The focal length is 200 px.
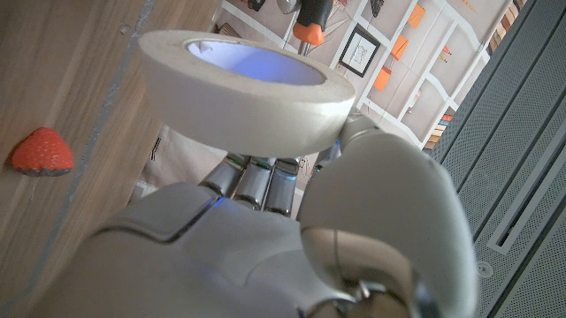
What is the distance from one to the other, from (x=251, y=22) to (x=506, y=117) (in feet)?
5.201

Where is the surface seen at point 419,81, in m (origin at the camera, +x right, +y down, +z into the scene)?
(0.452, -0.265, 0.668)

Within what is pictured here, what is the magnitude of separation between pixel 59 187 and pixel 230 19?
1.618 ft

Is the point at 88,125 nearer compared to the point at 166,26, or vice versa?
the point at 88,125

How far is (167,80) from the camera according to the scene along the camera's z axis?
0.072m

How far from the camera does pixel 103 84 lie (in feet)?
0.877

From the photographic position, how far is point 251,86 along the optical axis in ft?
0.241

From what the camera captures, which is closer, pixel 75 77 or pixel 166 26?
pixel 75 77

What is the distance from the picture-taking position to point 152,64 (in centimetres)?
7.4

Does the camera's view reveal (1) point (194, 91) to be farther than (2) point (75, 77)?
No

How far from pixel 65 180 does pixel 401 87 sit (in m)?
0.842

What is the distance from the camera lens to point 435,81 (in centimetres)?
67.8

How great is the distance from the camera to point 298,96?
77mm

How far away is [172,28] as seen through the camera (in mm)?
364

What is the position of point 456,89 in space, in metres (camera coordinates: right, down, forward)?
(0.609, -0.252, 0.702)

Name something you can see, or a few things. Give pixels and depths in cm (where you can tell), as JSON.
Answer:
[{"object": "roll", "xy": [240, 88], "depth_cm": 7.0}, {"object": "screwdriver", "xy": [311, 22]}, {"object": "red toy strawberry", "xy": [40, 153]}]

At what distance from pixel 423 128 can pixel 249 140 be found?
83.1 cm

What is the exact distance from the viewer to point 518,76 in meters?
1.233
